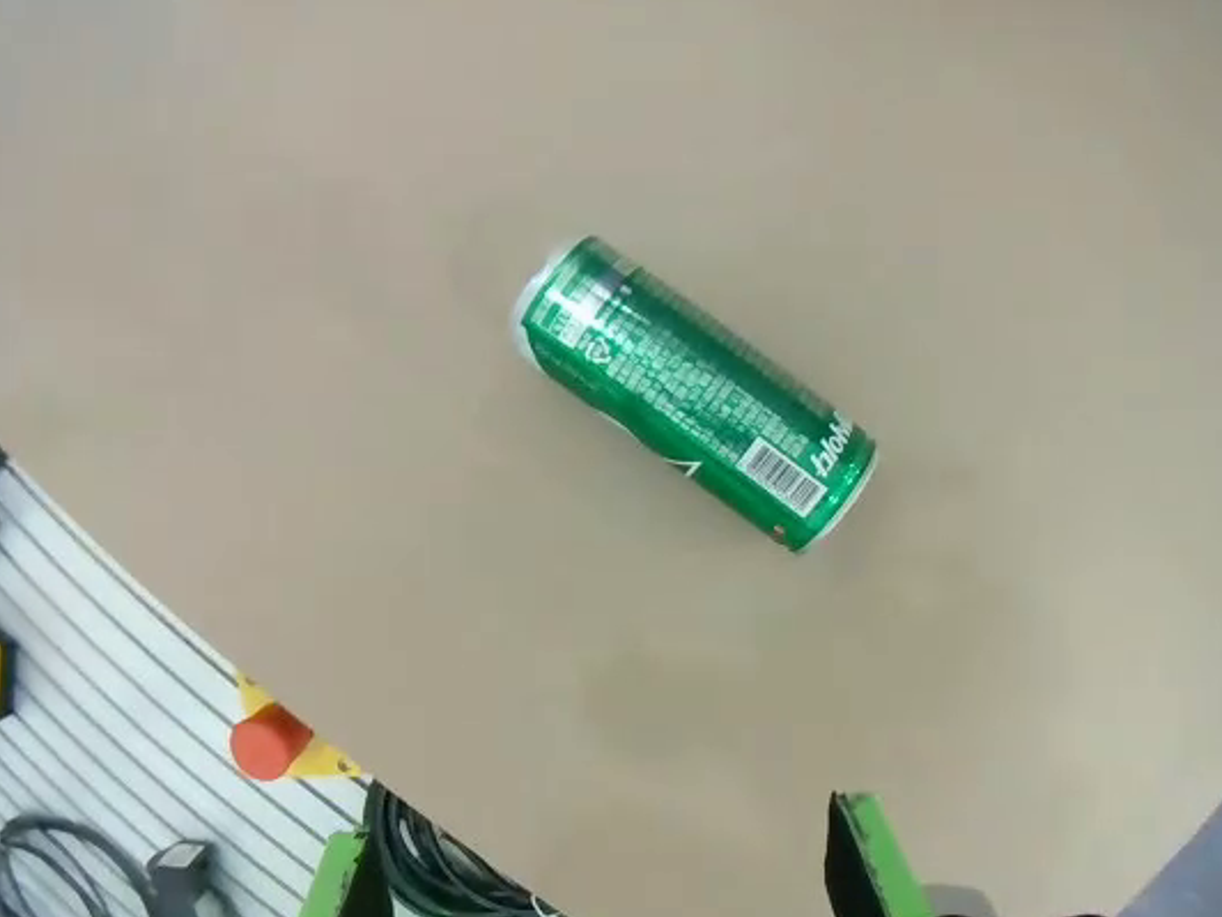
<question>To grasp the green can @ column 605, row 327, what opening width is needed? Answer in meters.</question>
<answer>Approximately 0.05 meters</answer>
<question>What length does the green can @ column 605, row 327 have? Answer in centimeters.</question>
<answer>Approximately 13 centimeters</answer>
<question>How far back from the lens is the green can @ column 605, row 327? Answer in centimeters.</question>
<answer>Approximately 27 centimeters</answer>
